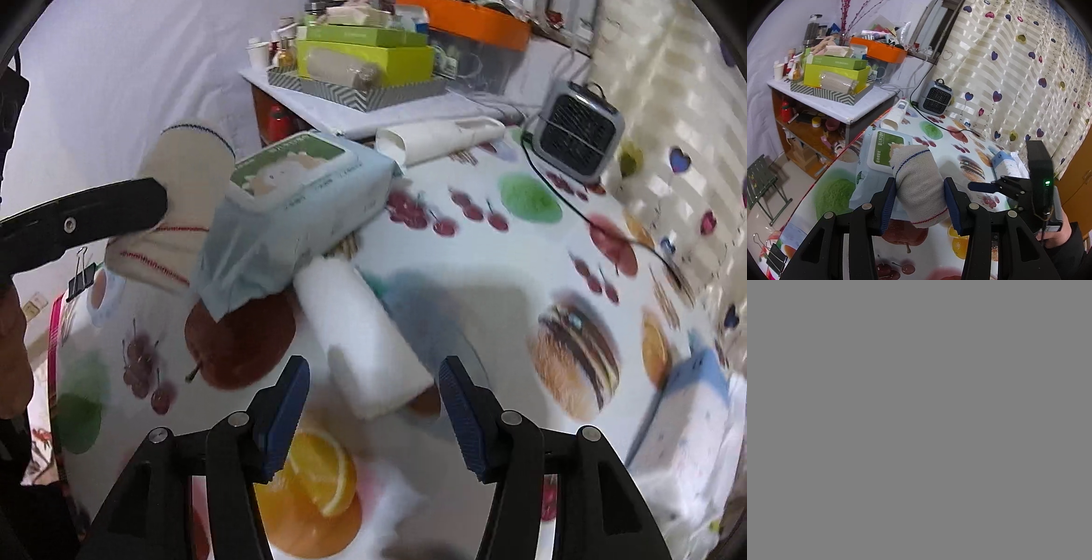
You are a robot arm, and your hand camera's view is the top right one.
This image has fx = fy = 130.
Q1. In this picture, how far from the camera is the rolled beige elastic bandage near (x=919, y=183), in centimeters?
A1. roughly 10.6 centimeters

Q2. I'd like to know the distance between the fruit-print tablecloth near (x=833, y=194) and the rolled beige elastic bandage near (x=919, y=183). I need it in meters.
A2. roughly 0.153 meters

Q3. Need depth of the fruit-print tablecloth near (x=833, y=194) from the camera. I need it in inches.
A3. roughly 6.5 inches

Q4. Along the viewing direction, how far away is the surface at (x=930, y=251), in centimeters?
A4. roughly 15.7 centimeters

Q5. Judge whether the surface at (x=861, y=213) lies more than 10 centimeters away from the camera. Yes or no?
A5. no

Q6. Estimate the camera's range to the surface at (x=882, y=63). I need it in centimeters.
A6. roughly 52.5 centimeters

